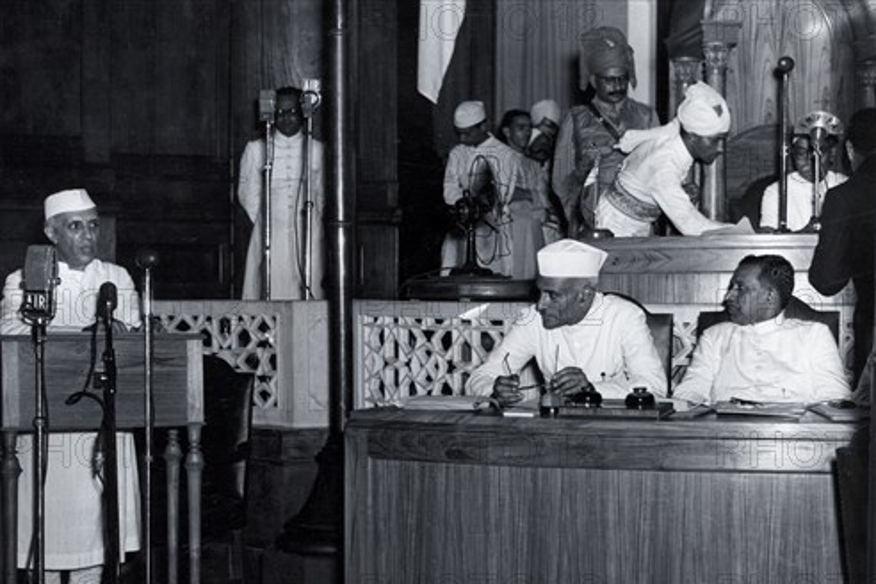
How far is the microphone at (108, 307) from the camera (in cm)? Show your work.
Edges: (103, 282), (109, 326)
True size across the view: about 14.0 cm
Size in pixels = sqrt((109 - 103)^2 + (326 - 282)^2) = 44 px
Focal length: about 1580 px
Distance = focal length * true size / size in pixels = 1580 * 14.0 / 44 = 502.7 cm
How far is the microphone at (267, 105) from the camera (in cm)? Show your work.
Edges: (267, 89), (267, 122)
True size across the view: about 21.2 cm
Size in pixels = 122 - 89 = 33 px
Distance = focal length * true size / size in pixels = 1580 * 21.2 / 33 = 1015.0 cm
